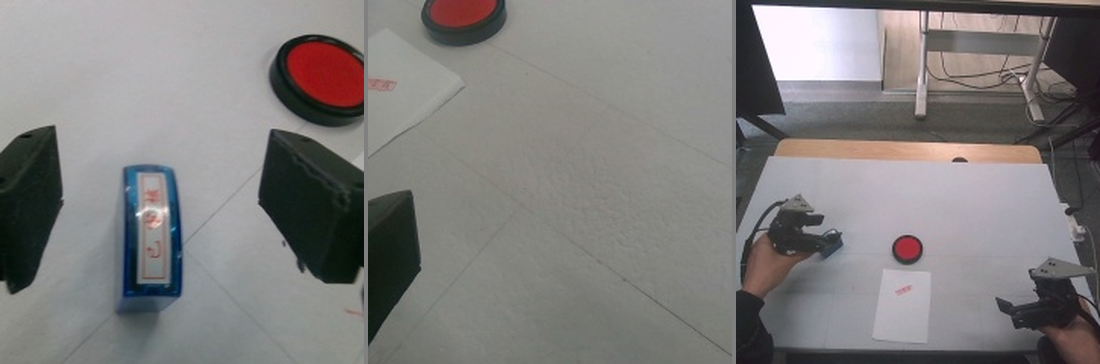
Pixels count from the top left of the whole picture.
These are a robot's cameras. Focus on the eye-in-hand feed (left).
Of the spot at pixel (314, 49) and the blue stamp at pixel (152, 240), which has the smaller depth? blue stamp at pixel (152, 240)
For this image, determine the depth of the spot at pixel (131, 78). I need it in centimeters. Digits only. 20.7
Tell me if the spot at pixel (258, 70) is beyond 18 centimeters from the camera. Yes.
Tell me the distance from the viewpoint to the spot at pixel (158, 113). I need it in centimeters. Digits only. 19.9
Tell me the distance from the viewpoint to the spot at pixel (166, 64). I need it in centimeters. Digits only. 21.8
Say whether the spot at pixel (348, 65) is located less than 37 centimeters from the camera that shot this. Yes.
